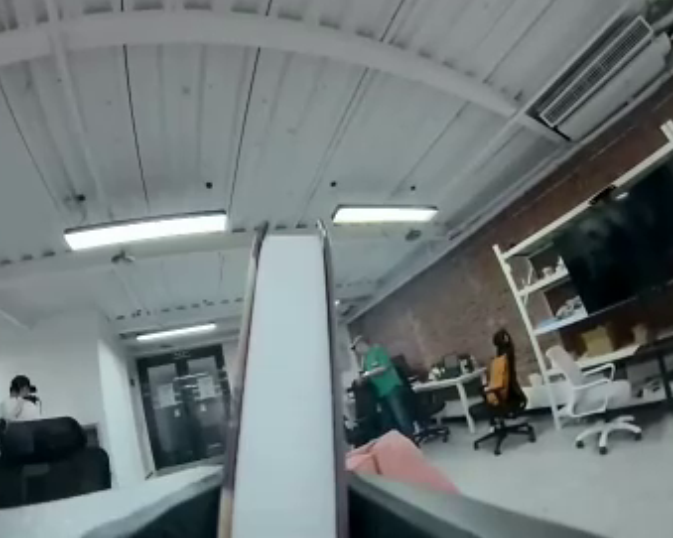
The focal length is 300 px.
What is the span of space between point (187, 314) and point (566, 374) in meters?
5.240

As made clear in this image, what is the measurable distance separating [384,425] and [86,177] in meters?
4.439

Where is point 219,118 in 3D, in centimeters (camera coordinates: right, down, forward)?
(-81.6, -114.0, 207.1)

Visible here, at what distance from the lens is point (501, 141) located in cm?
323.5

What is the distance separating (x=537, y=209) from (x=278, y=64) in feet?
10.992

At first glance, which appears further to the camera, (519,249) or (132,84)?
(519,249)

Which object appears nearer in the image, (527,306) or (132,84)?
(132,84)

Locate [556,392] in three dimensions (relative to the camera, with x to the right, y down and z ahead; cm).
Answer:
(246.5, 121.4, 282.7)

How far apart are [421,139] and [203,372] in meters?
5.107

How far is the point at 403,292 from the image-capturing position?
5.825 meters

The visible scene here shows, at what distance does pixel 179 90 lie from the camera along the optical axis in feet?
5.770

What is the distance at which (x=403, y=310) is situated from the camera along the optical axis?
580.7 cm

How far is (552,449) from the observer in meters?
2.205

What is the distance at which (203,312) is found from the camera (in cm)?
493.7

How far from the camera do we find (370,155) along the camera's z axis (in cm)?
297.7

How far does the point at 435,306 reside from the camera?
16.728 ft

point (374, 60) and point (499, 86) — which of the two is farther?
point (499, 86)

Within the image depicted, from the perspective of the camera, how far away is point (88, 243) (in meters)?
1.933

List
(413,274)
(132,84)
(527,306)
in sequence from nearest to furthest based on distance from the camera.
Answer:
(132,84), (527,306), (413,274)

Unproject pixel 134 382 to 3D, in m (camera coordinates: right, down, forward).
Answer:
(-3.680, 1.962, 4.460)

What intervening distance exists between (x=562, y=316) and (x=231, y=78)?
350.1 centimetres

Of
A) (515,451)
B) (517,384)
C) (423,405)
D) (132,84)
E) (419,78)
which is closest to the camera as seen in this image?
(132,84)

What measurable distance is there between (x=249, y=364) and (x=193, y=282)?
4.517 m
